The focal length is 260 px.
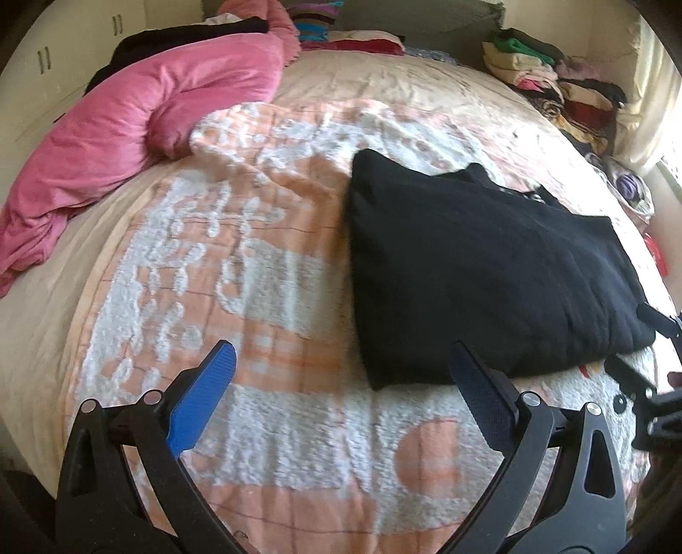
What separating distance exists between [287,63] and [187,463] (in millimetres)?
1147

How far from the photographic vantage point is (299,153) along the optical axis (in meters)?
0.32

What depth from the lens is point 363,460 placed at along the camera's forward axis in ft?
0.42

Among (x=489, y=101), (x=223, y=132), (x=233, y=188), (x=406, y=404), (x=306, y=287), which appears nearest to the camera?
(x=406, y=404)

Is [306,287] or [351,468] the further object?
[306,287]

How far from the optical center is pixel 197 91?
32.8 cm

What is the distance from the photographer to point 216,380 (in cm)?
9.0

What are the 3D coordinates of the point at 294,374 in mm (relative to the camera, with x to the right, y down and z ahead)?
(-30, 67, 161)

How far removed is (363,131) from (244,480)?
43.8cm

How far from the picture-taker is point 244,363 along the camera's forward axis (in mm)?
162

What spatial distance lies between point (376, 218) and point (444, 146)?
25.4 centimetres

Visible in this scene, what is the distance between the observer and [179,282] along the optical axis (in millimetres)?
198

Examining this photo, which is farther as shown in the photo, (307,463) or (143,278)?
(143,278)

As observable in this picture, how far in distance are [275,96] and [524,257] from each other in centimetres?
60.2

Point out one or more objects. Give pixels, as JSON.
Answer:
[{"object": "pink quilt", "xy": [141, 107]}, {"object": "bed", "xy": [384, 98]}]

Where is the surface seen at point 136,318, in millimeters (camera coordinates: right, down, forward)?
(-179, 41, 177)

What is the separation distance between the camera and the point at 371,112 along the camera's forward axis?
0.40m

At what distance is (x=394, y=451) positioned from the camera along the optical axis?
5.21 inches
